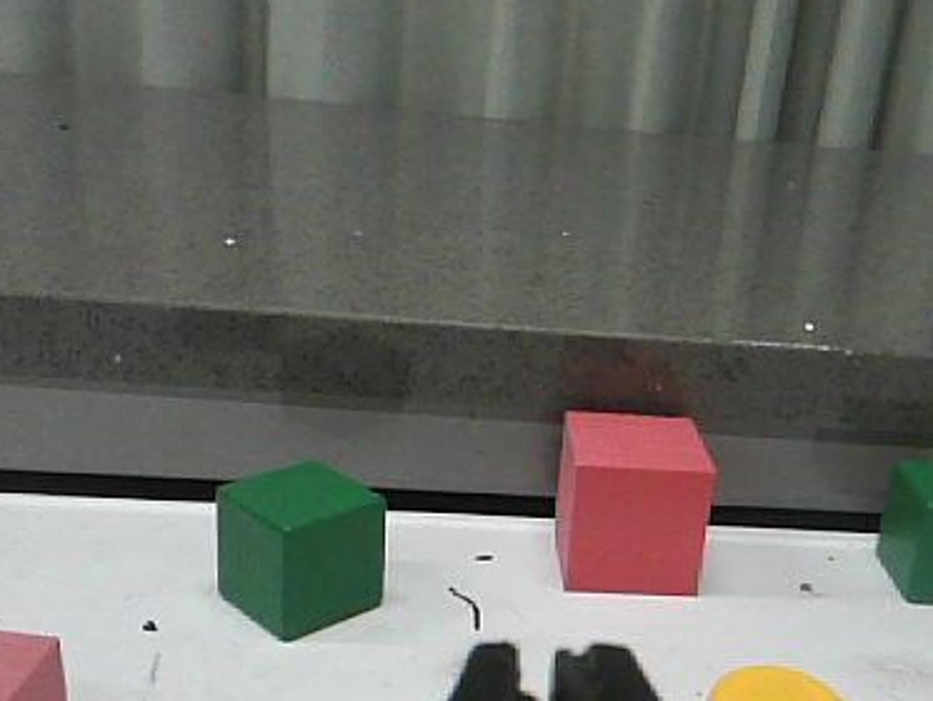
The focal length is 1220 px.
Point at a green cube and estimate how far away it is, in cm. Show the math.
Pixel: (298, 529)
Opposite edges: (298, 464), (304, 634)
Span in the image = √((304 - 298)² + (634 - 464)²) = 170 px
True span ≈ 7.0 cm
Depth = focal length × true span / span in the image = 1220 × 7.0 / 170 = 50.2 cm
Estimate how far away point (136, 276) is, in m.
0.573
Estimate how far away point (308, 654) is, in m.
0.468
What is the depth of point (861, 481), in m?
0.603
